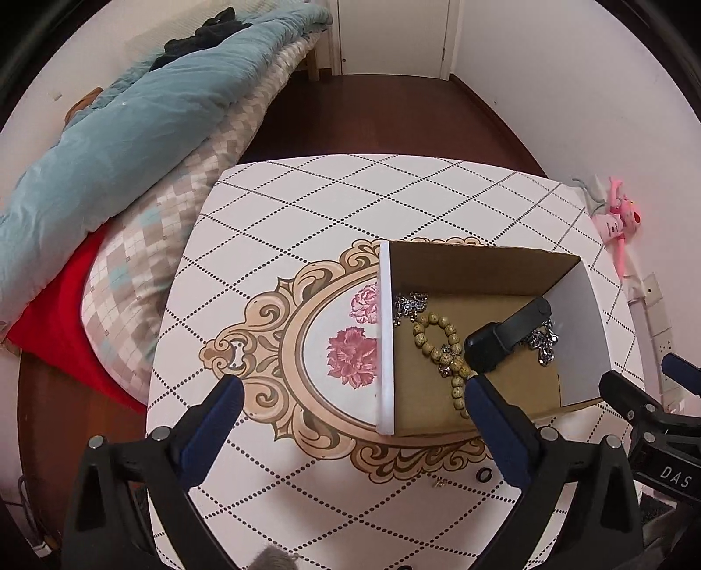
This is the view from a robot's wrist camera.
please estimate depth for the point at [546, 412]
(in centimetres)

The camera is 18 cm from the point at [546, 412].

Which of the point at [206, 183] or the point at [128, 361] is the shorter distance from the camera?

It looks like the point at [128, 361] is nearer.

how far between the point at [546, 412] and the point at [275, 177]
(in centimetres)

I get 39 cm.

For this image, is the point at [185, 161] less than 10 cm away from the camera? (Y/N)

N.

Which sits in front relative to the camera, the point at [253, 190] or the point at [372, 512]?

The point at [372, 512], I think.

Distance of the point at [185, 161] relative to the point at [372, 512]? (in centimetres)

Just about 49 cm.

